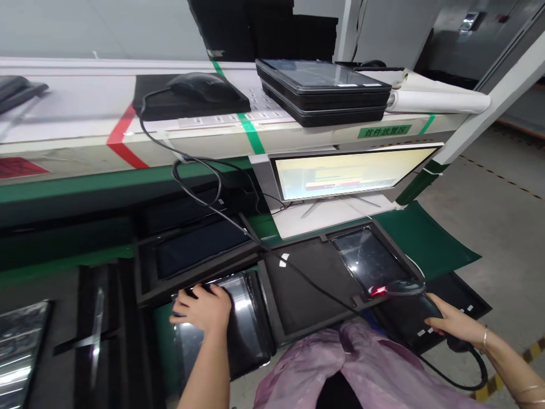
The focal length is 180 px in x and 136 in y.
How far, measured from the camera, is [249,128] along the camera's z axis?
11.23 inches

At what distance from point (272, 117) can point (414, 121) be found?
0.908 ft

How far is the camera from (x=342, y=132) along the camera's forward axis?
297 mm

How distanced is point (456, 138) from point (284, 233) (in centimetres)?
60.6

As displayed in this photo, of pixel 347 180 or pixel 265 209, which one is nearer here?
pixel 347 180

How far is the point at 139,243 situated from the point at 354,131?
2.328 feet

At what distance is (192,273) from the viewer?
1.756 ft

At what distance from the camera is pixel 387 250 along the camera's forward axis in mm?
513

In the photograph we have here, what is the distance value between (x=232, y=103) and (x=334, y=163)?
24.5cm

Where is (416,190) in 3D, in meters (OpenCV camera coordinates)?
(0.500, -0.068, 0.521)

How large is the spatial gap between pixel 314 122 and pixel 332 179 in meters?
0.27

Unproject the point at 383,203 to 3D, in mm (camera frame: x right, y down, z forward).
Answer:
(448, -6, 647)

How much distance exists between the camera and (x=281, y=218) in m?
0.68

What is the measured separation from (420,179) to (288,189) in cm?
43.5

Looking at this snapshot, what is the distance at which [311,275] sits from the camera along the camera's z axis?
52.6 cm

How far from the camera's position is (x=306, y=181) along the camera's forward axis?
0.50 metres

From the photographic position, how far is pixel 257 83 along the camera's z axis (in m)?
0.46

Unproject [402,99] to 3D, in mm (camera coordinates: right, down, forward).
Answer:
(227, -250, 271)

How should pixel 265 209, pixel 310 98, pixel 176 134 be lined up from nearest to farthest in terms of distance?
1. pixel 310 98
2. pixel 176 134
3. pixel 265 209

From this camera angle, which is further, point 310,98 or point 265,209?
point 265,209

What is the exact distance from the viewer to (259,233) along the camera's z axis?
2.162ft

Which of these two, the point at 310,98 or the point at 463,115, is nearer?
the point at 310,98

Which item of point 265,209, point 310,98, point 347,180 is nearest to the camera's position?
point 310,98
